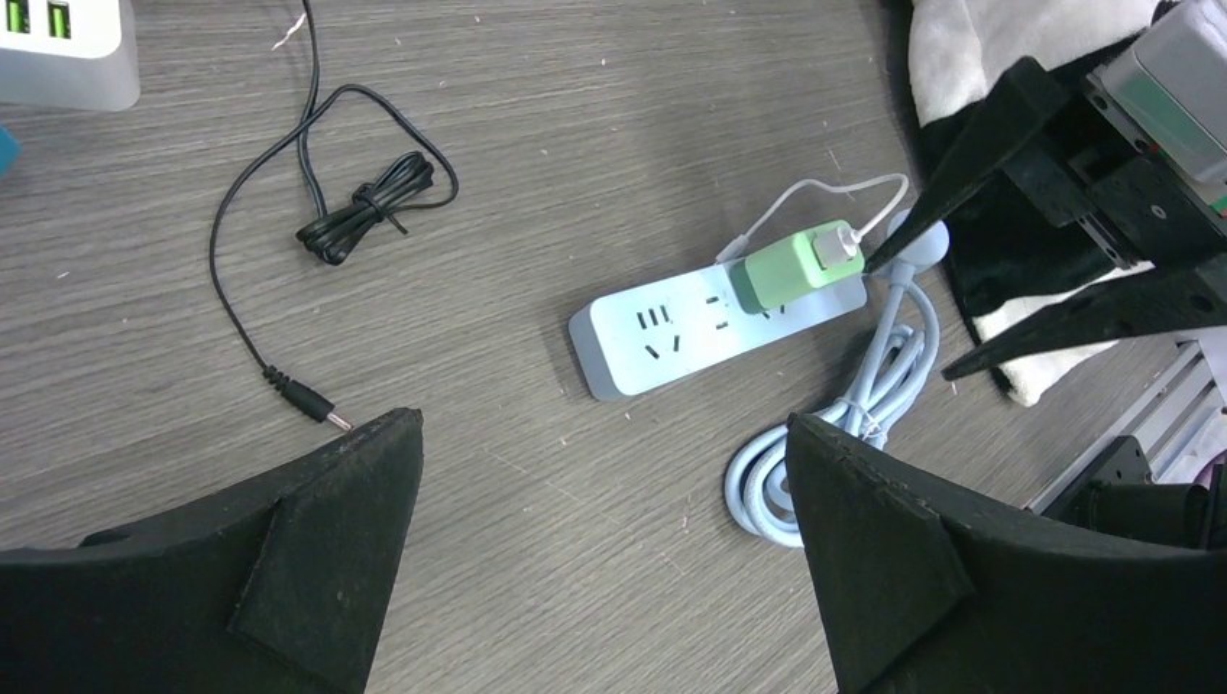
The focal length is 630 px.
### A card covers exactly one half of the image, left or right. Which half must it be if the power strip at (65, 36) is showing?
Right

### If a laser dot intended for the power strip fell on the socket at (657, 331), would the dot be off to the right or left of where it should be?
Right

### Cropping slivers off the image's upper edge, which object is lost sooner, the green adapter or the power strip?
The power strip

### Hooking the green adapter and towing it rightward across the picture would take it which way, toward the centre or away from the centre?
Away from the centre

